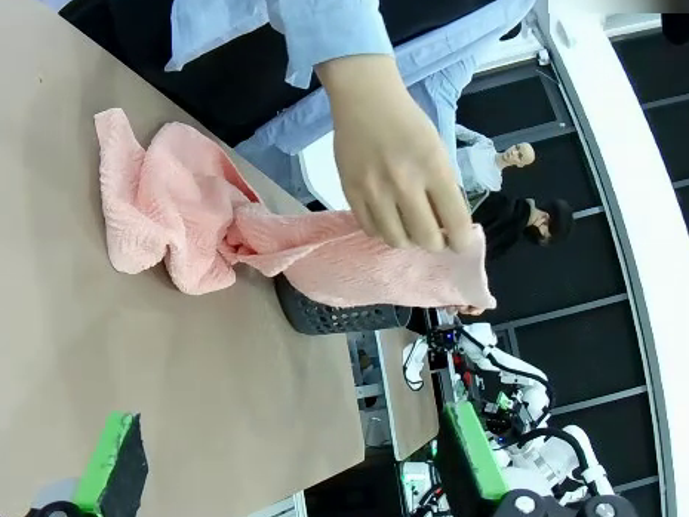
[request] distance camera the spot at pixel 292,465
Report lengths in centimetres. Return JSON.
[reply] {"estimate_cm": 83.0}
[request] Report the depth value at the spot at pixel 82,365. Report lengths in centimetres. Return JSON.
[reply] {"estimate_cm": 45.5}
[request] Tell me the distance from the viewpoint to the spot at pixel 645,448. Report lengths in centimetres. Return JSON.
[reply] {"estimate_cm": 423.0}
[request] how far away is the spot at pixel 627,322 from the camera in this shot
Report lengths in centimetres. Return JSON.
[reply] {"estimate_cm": 458.7}
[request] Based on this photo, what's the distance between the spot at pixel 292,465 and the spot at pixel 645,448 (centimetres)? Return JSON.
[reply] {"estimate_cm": 467.8}
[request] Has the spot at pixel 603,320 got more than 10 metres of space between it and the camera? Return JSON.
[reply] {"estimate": false}
